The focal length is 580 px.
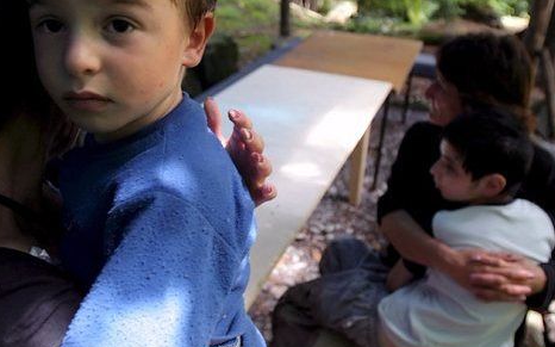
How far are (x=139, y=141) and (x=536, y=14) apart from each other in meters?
6.01

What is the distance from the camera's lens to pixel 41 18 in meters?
0.77

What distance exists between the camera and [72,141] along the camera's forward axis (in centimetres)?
104

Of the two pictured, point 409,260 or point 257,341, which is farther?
point 409,260

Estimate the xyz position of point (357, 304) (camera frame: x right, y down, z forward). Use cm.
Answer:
(30, 50, 223)

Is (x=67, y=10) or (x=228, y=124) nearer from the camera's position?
(x=67, y=10)

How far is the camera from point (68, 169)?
0.92m

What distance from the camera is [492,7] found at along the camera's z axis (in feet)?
34.4

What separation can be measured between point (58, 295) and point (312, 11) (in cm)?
1147

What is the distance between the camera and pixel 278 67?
353cm

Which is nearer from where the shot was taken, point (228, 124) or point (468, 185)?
point (468, 185)

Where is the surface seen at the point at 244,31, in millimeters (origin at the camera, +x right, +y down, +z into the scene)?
(-452, -1933, 7883)

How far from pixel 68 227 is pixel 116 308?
0.81 ft

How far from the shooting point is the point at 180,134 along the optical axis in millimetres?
844

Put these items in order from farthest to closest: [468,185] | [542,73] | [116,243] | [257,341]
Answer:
[542,73], [468,185], [257,341], [116,243]

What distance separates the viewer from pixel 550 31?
5.84 metres

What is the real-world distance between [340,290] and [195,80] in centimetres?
367

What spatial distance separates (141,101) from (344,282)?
1.68 m

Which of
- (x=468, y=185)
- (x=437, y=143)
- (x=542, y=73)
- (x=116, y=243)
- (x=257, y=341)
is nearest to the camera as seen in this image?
(x=116, y=243)

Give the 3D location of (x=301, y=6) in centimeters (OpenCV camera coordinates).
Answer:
(48, -334, 1168)

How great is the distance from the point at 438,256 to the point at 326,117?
3.41 feet

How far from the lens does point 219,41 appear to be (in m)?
5.69

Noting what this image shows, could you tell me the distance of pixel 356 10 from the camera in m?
11.2
